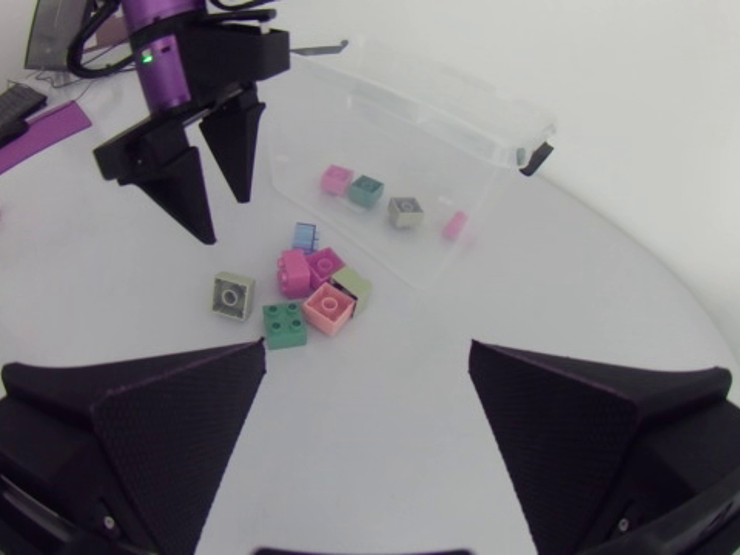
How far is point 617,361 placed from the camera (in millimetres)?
325

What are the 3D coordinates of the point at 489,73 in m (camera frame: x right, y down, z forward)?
(0.229, -0.387, 0.560)

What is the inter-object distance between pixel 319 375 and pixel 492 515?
0.175 metres

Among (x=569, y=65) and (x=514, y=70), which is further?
(x=514, y=70)

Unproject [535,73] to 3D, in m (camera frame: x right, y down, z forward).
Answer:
(0.302, -0.367, 0.506)

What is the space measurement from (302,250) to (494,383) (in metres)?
0.253

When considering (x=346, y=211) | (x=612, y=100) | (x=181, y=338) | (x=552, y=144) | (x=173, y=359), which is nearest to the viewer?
(x=173, y=359)

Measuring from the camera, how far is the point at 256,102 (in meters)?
0.241

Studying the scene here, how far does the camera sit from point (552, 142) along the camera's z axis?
56.2 centimetres

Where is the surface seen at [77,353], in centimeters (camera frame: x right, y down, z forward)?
(-24.9, 6.9, 21.7)

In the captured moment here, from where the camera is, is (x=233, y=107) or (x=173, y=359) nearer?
(x=173, y=359)

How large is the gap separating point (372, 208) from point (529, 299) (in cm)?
20.4

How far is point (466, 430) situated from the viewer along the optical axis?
9.98 inches

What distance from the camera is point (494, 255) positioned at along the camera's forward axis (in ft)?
1.333

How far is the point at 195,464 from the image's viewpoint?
0.062 m

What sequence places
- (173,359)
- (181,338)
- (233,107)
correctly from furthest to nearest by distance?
1. (181,338)
2. (233,107)
3. (173,359)

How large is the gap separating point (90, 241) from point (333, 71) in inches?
12.31

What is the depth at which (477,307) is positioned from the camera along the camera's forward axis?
343 mm

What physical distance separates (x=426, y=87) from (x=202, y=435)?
0.417 meters

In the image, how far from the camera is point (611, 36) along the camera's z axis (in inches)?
14.87

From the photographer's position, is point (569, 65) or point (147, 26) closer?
point (147, 26)

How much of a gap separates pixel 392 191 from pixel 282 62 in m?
0.146

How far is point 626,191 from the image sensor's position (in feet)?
1.675
